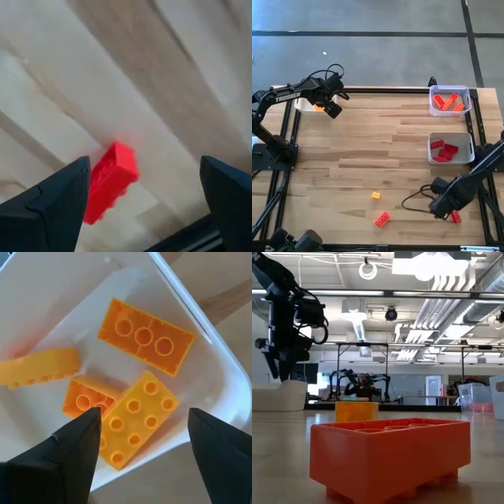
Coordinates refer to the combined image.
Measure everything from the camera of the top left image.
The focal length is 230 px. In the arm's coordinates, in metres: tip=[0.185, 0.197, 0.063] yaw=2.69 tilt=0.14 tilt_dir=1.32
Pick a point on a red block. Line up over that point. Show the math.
Red block: pixel (110, 181)
Spot straight below the gripper: (137, 104)
Error right in the picture ≈ -0.020 m
Error up in the picture ≈ -0.048 m
Picture right, in the arm's axes = (cos(yaw), sin(yaw)) = (cos(2.69), sin(2.69)) = (-0.900, 0.436)
Picture up, in the arm's axes = (-sin(yaw), cos(yaw)) = (-0.436, -0.900)
Move = error right × picture right + error up × picture up = -0.020 × (-0.900, 0.436) + (-0.048) × (-0.436, -0.900) = (0.039, 0.034) m
Target = tip + move = (0.185, 0.197) + (0.039, 0.034) = (0.224, 0.231) m
Distance to move = √(0.039² + 0.034²) = 0.052 m
Already lined up (within 0.02 m)? 0.052 ≥ 0.02, so no
